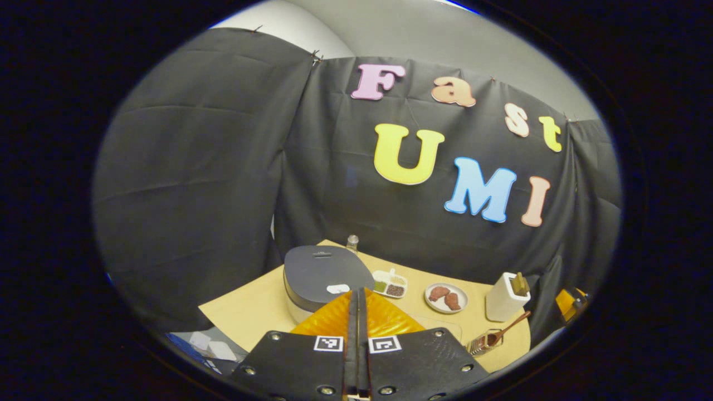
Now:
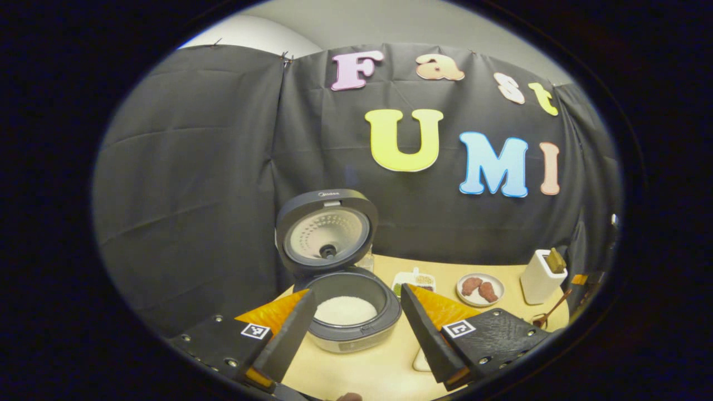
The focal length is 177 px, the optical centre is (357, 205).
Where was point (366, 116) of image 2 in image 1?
[376, 127]
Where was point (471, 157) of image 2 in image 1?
[461, 180]
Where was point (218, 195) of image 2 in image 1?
[229, 174]
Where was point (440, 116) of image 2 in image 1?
[441, 138]
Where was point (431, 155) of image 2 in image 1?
[425, 173]
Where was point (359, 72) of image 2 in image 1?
[379, 85]
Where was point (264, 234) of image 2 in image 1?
[263, 216]
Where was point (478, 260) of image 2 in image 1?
[449, 273]
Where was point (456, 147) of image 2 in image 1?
[449, 169]
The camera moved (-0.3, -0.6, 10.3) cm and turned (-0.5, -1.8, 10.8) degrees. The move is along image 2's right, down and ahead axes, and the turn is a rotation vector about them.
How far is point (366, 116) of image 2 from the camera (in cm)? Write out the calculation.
Match in image 1: (376, 127)
Lens distortion: too large to triangulate
Depth by eye ~ 74.9 cm
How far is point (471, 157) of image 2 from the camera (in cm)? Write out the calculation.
Match in image 1: (461, 180)
Lens distortion: too large to triangulate
Depth by eye ~ 64.9 cm
